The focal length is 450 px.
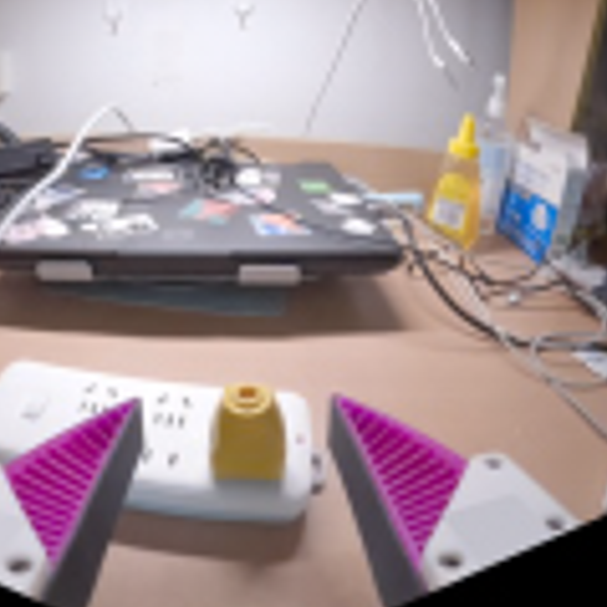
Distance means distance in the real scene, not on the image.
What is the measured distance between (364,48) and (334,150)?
0.243 meters

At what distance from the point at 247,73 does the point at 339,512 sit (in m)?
0.661

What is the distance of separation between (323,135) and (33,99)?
52.4cm

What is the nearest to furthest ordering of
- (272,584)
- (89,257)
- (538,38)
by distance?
(272,584) < (89,257) < (538,38)

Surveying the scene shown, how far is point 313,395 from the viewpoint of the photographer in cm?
28.9

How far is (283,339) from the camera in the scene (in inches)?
13.25

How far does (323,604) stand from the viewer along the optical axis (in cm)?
16.8

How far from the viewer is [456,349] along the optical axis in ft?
1.127

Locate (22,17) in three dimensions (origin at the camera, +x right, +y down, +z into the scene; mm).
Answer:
(-465, -478, 529)

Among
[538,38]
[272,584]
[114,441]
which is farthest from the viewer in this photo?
[538,38]

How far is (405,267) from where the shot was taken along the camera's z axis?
1.478 feet

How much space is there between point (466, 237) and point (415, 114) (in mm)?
353

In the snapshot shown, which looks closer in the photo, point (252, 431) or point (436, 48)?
point (252, 431)

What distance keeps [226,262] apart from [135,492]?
17.9cm

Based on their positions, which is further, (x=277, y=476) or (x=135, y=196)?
(x=135, y=196)

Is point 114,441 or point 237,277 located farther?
point 237,277

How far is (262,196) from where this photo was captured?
1.356ft

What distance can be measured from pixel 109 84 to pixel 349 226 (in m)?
0.530

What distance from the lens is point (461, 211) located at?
1.553ft

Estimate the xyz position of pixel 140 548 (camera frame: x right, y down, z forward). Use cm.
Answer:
(-7.0, 12.1, 17.9)

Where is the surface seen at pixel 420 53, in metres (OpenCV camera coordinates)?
(0.222, -0.418, 0.670)

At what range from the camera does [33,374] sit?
222 millimetres

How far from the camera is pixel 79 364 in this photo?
278 mm
